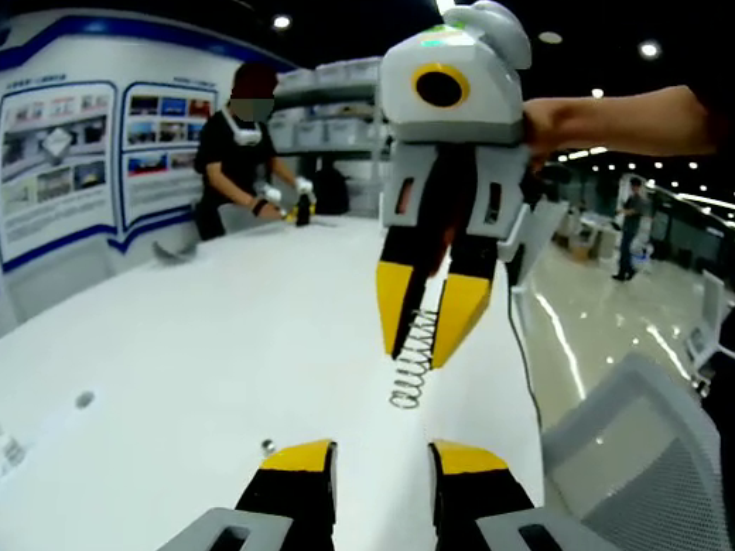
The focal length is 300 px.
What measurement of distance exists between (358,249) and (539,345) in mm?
1809

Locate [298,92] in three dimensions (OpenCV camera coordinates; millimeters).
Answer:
(-580, -1553, 2149)

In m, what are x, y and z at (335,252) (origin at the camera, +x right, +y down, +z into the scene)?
(-0.108, -0.080, 1.021)

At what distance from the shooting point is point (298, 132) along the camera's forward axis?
7.985ft

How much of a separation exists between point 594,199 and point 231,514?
6.779 metres

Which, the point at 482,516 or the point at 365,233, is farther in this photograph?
the point at 365,233

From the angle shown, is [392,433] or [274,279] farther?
[274,279]

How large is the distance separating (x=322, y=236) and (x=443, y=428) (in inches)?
41.03

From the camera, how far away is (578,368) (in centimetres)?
173.9

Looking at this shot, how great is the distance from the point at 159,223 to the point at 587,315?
13.462 feet

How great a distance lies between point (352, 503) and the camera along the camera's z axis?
215mm

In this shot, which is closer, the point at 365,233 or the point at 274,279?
the point at 274,279

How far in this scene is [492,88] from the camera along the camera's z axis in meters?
0.114

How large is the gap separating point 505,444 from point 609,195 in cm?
663.3

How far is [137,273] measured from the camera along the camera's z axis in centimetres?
77.8

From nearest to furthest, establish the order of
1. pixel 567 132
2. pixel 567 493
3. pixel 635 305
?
1. pixel 567 132
2. pixel 567 493
3. pixel 635 305

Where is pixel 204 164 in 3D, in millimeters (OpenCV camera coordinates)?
(-752, -528, 1177)

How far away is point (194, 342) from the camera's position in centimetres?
44.9

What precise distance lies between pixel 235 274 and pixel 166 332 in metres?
0.323

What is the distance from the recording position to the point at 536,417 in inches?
12.33

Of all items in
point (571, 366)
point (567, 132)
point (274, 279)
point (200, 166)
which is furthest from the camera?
point (571, 366)

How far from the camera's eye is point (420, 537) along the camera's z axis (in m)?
0.180

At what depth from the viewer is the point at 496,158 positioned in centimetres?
14.7
